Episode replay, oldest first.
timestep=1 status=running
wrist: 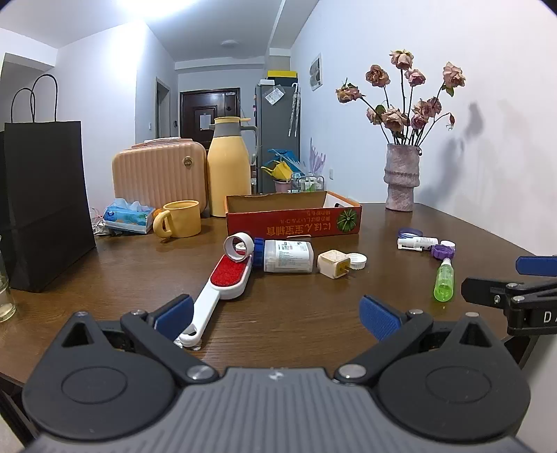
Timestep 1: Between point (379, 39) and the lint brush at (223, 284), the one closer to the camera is the lint brush at (223, 284).
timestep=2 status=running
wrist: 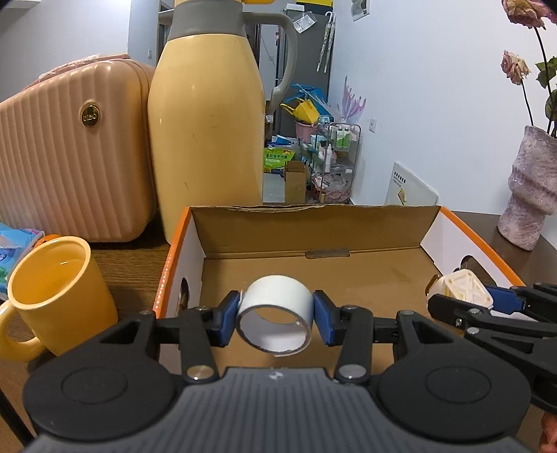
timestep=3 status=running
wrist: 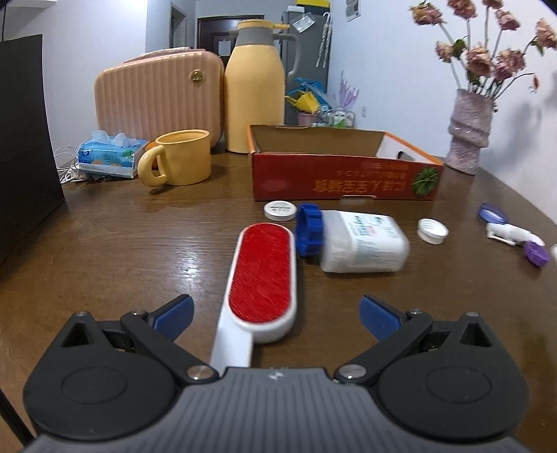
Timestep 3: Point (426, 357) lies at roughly 2 inches from the camera.
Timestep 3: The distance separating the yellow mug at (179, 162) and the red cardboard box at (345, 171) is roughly 10 inches.
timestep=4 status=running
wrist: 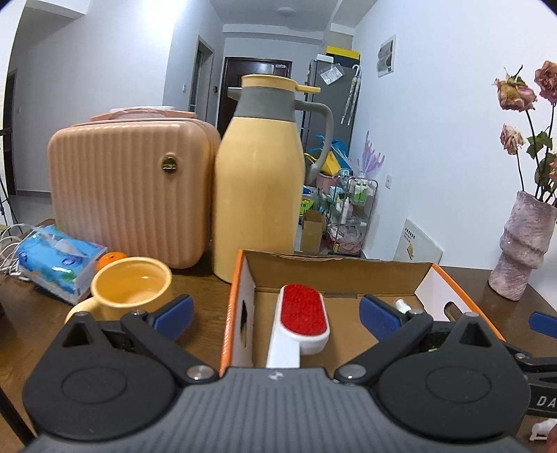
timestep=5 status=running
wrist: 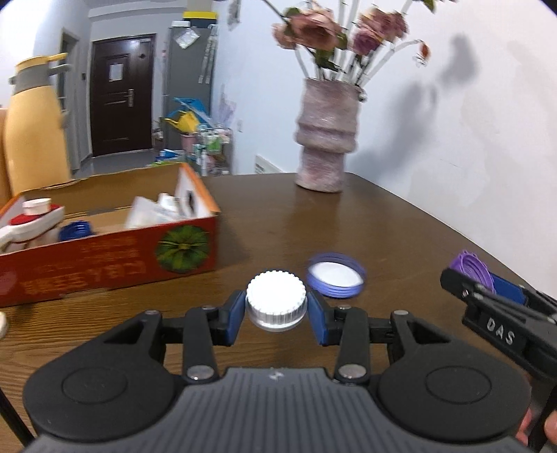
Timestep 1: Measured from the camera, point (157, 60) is 116 inches away.
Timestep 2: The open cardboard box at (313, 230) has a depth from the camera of 12 inches.
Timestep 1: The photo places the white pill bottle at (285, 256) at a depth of 17 inches.
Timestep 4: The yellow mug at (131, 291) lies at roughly 11 inches from the camera.
